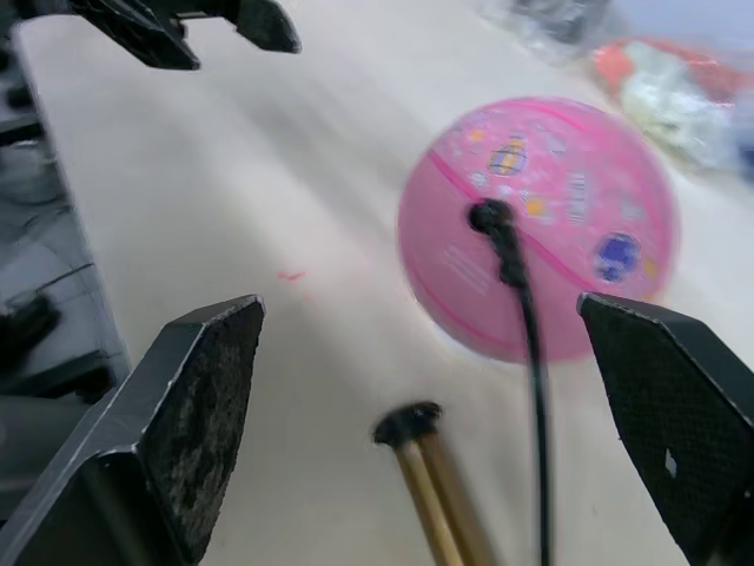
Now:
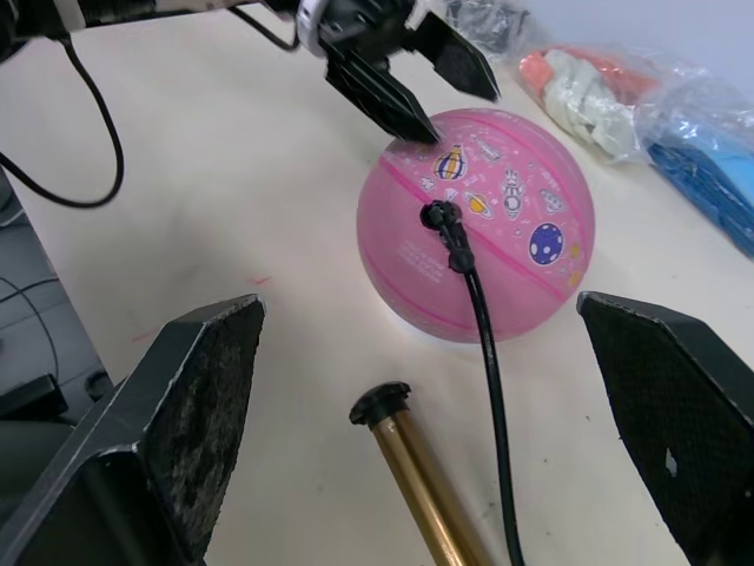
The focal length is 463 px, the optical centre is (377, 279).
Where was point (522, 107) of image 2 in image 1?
[595, 101]
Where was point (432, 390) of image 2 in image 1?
[469, 414]
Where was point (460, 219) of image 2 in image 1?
[513, 223]
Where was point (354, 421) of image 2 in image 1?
[376, 441]
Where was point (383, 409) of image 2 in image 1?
[409, 431]
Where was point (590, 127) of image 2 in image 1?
[674, 128]
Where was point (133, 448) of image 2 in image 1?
on the gripper
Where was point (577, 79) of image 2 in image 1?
[661, 74]
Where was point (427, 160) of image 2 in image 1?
[481, 153]
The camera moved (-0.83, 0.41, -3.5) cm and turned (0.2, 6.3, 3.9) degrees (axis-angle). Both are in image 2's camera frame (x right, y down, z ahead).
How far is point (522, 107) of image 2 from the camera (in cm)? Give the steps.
In image 1: (595, 101)
Lens distortion: small
With the camera's turn undone = (595, 101) rotated by (-0.2, -6.3, -3.9) degrees = (524, 98)
Disparity in y = 98 - 107 = -9 px, too small to triangulate
Depth by eye: about 64.1 cm
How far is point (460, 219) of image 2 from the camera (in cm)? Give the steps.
In image 1: (513, 223)
Lens distortion: small
With the camera's turn undone = (513, 223) rotated by (-0.2, -6.3, -3.9) degrees = (455, 219)
Disparity in x = 455 - 460 = -5 px, too small to triangulate
Depth by eye: about 28.2 cm
